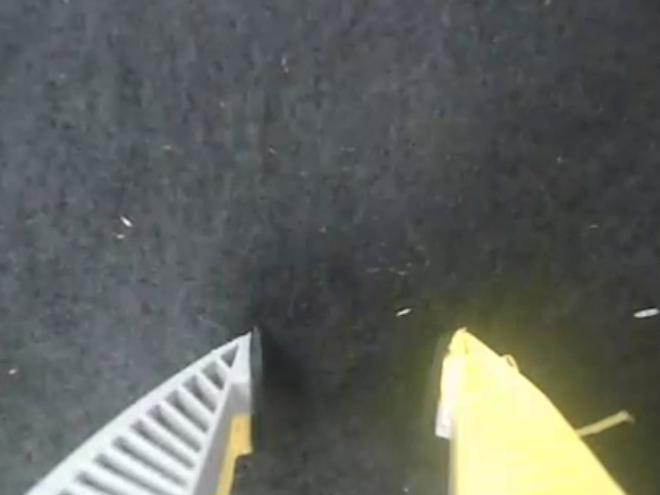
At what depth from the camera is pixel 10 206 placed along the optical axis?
4.39 inches

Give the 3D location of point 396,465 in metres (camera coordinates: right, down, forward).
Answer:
(0.011, 0.037, 0.122)

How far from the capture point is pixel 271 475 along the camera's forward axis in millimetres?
122

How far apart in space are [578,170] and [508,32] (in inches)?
0.93

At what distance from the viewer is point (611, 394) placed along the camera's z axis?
0.392ft

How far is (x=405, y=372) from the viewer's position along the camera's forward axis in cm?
11.8

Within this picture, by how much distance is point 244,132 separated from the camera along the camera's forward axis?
110 millimetres

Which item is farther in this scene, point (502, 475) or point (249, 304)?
point (249, 304)

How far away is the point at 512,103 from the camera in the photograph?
10.9 cm

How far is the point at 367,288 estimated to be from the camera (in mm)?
115

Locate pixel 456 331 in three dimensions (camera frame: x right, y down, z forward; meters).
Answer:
(0.021, 0.014, 0.117)

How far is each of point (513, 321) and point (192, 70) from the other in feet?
0.210

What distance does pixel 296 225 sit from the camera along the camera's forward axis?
0.370 ft

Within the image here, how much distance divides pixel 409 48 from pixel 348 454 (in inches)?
2.62

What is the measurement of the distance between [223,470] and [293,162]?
46mm

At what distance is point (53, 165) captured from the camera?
0.362 ft

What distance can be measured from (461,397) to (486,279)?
23 mm

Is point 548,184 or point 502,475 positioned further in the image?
point 548,184

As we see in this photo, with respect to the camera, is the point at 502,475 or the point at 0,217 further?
the point at 0,217

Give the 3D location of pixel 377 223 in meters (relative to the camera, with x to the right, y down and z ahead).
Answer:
(0.007, -0.004, 0.113)
